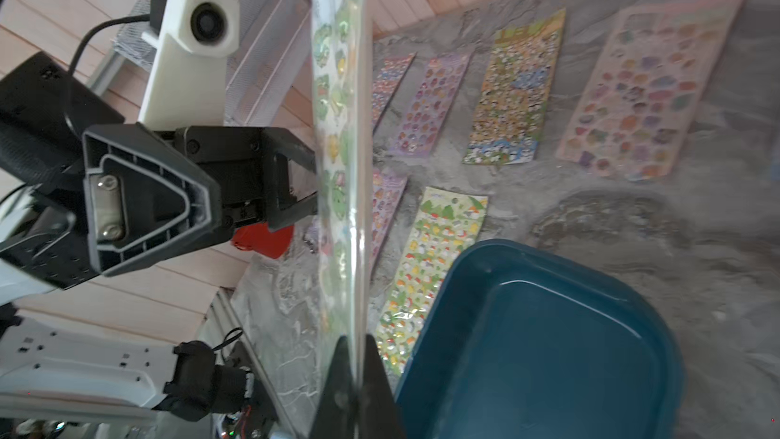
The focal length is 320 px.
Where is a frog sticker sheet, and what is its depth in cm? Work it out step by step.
Pixel: (634, 112)
Edge pixels: (607, 175), (682, 0)
Size in the image = sqrt((682 - 607)**2 + (175 - 0)**2) = 190 px
Physical size ~ 19.3 cm
Distance = focal length * physical size / size in the image = 320 * 19.3 / 190 = 32.5 cm
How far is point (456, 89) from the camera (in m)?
0.524
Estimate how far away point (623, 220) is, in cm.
28.7
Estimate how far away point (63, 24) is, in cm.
60.3
